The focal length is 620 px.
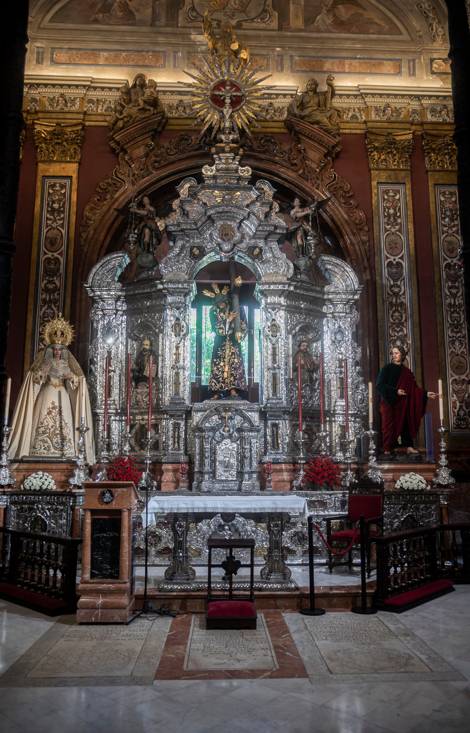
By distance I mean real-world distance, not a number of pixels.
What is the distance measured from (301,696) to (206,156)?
10563 millimetres

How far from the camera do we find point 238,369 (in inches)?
404

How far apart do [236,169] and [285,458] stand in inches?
204

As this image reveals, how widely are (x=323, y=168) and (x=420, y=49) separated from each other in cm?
342

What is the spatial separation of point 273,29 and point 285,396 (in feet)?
26.7

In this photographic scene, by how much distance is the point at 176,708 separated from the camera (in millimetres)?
4059

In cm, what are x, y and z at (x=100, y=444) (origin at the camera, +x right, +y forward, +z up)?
(-229, 1055, -133)

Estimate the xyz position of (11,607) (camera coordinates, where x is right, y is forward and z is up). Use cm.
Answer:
(-241, 670, -260)

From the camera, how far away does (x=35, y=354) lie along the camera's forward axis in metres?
11.4

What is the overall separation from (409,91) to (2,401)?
1211 cm

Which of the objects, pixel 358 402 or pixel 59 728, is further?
pixel 358 402

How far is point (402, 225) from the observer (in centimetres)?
1230

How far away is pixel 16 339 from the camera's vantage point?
11516 mm

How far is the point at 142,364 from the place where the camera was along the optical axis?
10711 mm

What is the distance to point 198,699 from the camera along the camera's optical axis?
4.22 meters

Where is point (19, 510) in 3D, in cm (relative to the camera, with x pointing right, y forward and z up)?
(-304, 876, -203)

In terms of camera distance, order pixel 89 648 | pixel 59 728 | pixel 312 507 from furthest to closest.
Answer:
pixel 312 507, pixel 89 648, pixel 59 728

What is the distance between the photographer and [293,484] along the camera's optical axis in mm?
9281

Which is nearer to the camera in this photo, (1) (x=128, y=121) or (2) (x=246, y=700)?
(2) (x=246, y=700)

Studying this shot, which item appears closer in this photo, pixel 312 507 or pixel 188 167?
pixel 312 507

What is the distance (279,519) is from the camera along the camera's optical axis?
7.42m

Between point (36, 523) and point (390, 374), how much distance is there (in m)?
6.19

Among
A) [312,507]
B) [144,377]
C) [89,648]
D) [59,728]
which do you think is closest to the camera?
[59,728]
